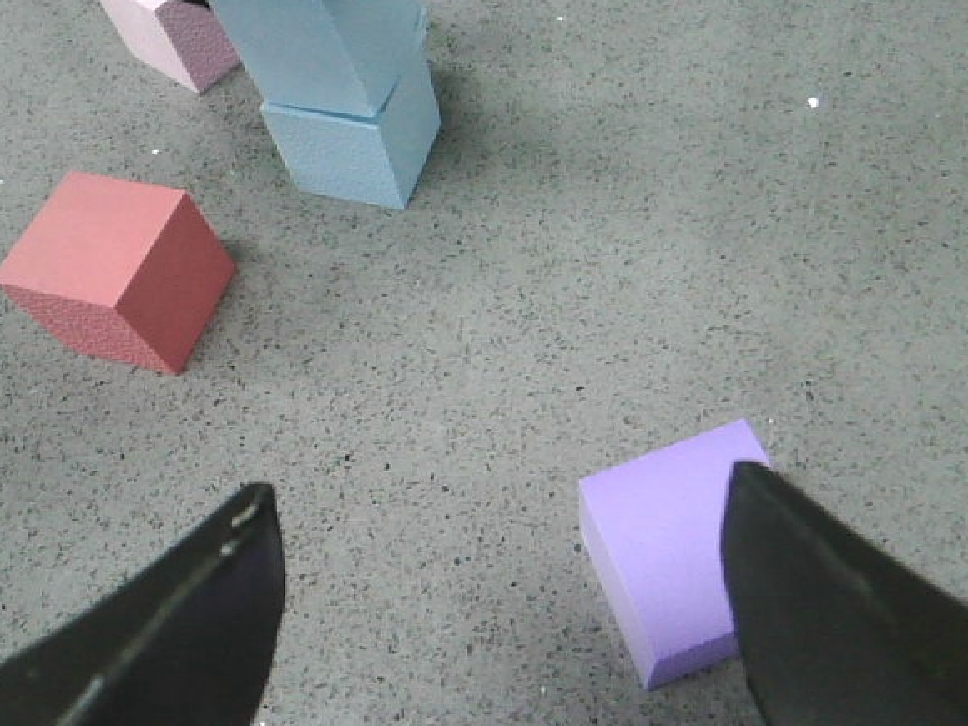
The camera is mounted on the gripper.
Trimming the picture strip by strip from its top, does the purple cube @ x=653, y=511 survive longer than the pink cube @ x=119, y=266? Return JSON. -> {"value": "yes"}
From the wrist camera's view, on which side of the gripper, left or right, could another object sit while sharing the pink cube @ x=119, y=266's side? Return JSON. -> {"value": "left"}
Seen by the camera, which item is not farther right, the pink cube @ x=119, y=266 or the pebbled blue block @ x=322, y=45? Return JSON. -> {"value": "the pink cube"}
